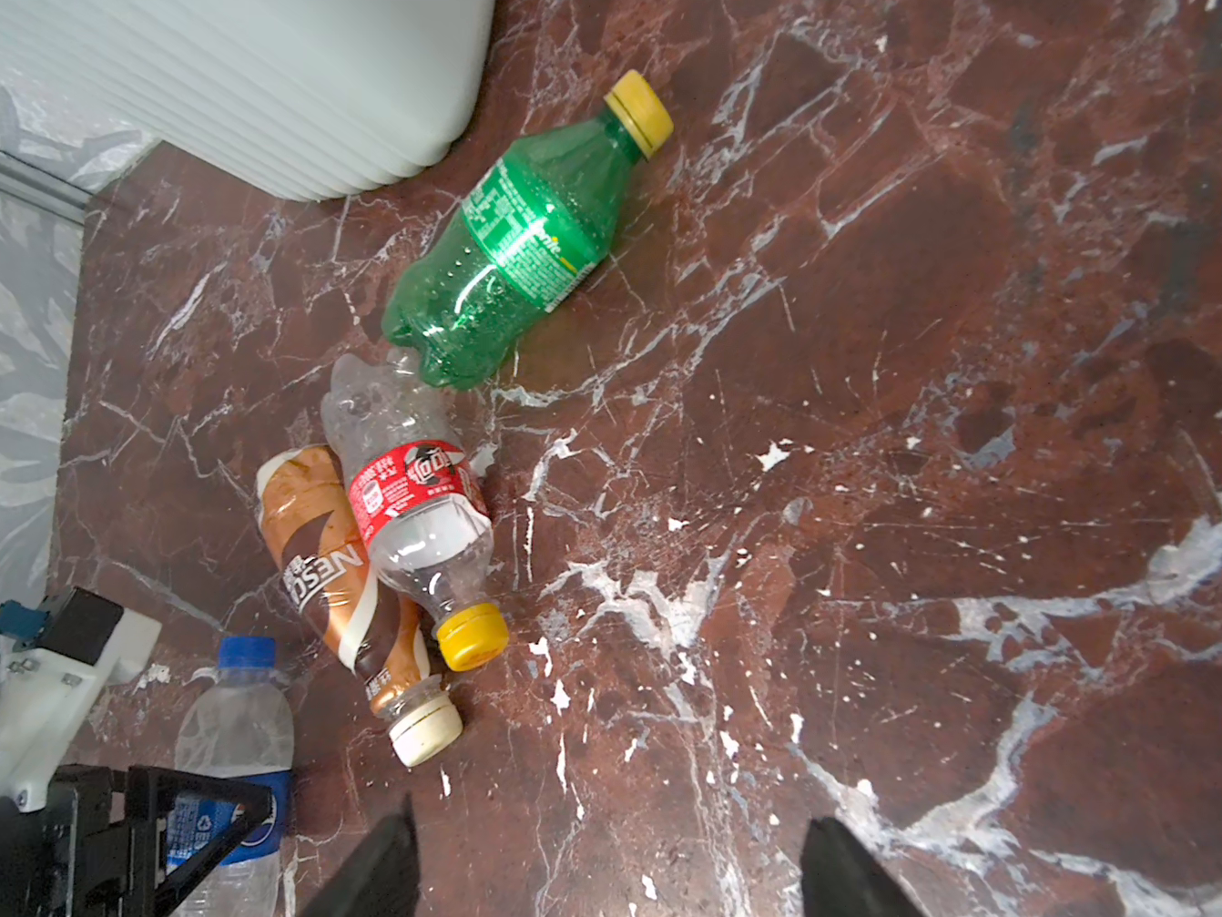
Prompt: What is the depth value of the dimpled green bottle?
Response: Close to 10.5 in.

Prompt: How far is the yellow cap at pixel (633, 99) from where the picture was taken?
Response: That's 10.3 in.

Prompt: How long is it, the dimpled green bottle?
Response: It's about 5.9 in long.

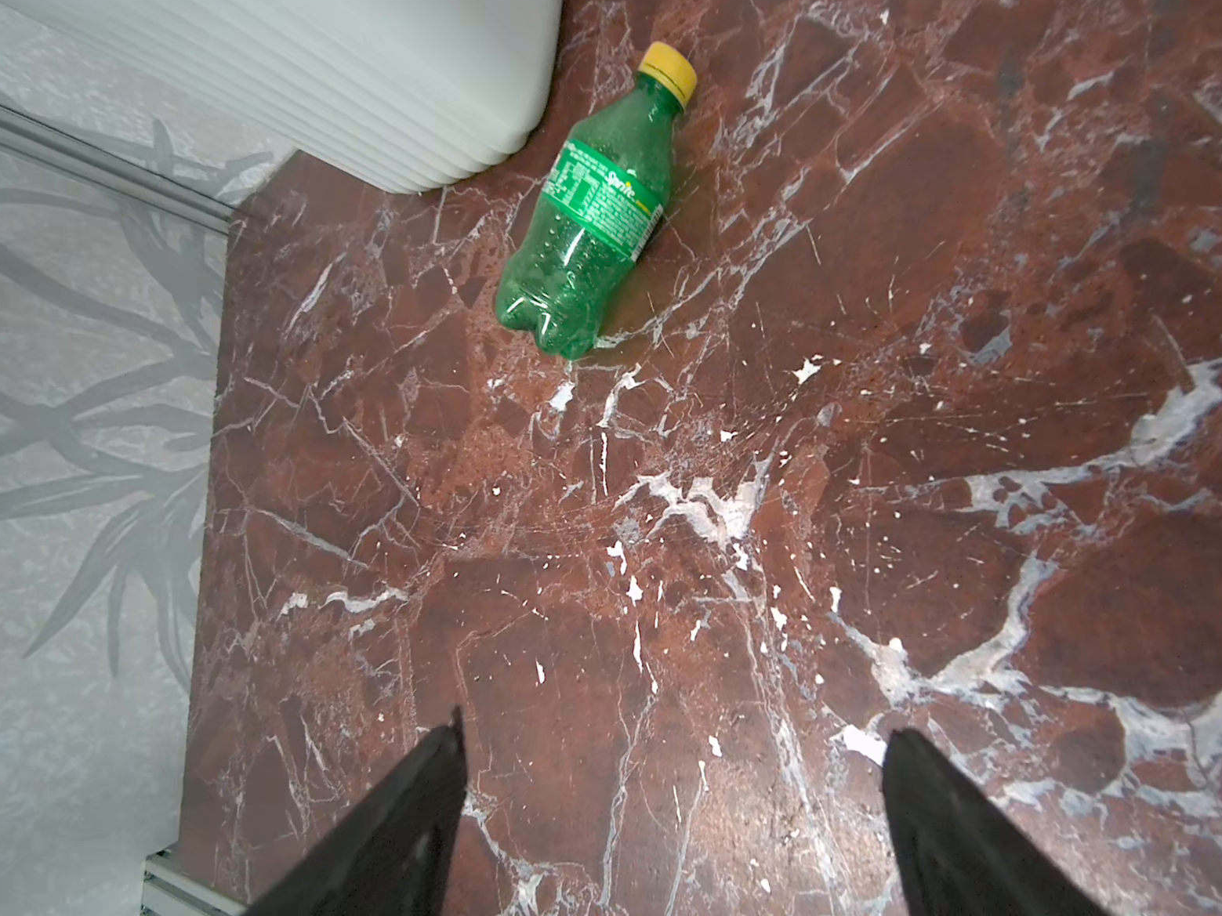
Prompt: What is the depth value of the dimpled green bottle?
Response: Close to 10.6 in.

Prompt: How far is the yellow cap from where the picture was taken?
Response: That's 10.7 in.

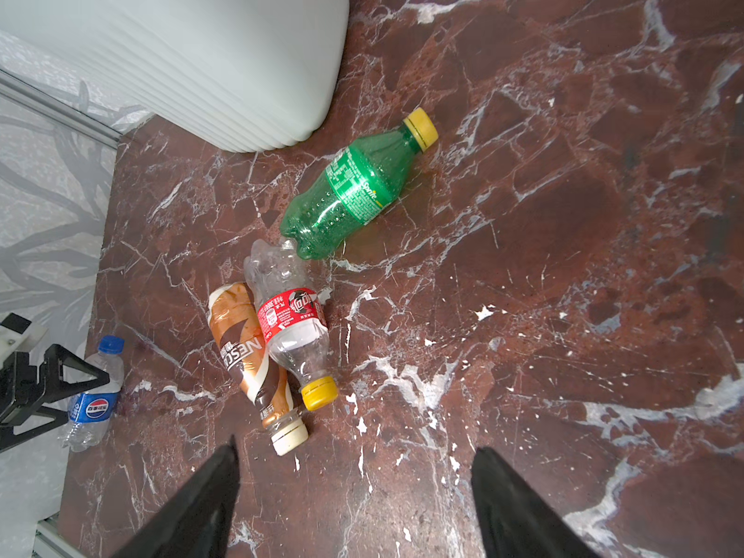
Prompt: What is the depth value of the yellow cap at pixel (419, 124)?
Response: Close to 10.2 in.

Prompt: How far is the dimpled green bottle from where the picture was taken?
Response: That's 10.3 in.

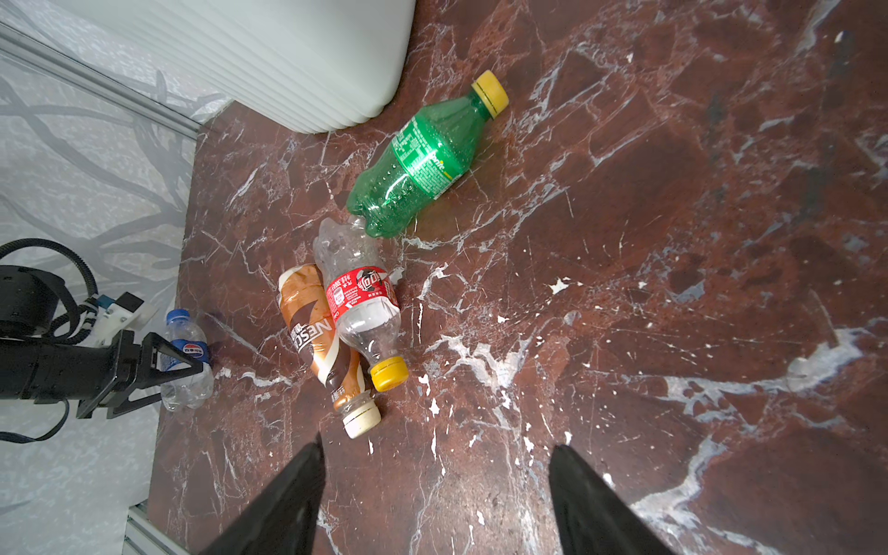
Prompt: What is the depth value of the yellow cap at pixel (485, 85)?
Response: Close to 9.5 in.

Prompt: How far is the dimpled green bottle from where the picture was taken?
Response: That's 9.8 in.

